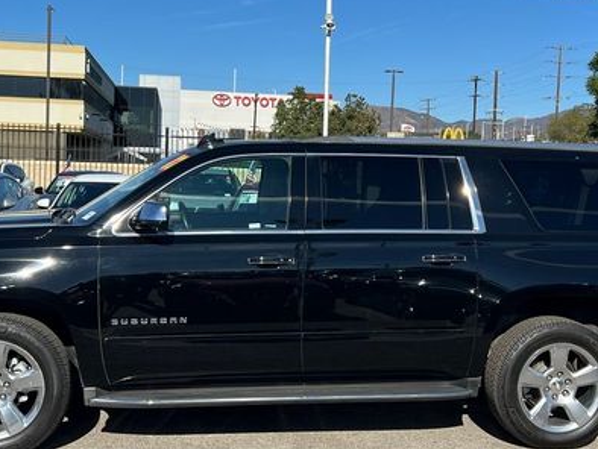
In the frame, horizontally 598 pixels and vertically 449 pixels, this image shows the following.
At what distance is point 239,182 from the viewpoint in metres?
4.68

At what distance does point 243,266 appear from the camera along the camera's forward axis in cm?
439

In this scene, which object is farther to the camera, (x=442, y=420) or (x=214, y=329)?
(x=442, y=420)

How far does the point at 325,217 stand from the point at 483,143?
1206 mm

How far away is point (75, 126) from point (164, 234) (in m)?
52.2

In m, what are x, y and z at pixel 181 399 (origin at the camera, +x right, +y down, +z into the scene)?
(-0.66, 0.98, 4.32)

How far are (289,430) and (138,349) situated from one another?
3.91 feet

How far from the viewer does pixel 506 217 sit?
15.5 ft

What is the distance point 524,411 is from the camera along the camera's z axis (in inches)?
184

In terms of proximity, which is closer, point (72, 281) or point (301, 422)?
point (72, 281)

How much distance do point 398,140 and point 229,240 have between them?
1348mm

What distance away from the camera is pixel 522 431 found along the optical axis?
467cm

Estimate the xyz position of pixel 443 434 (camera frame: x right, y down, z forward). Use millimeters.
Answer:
(928, 1345, 4926)

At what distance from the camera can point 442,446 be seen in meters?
4.71

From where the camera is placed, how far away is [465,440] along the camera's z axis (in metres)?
4.82

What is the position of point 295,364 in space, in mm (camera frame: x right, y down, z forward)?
(-22, 821, 4504)

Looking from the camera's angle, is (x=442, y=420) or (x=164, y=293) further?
(x=442, y=420)

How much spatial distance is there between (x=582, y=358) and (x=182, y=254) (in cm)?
254

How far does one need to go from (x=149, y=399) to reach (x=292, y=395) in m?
0.82

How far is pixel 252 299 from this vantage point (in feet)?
14.4

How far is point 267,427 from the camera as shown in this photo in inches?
196
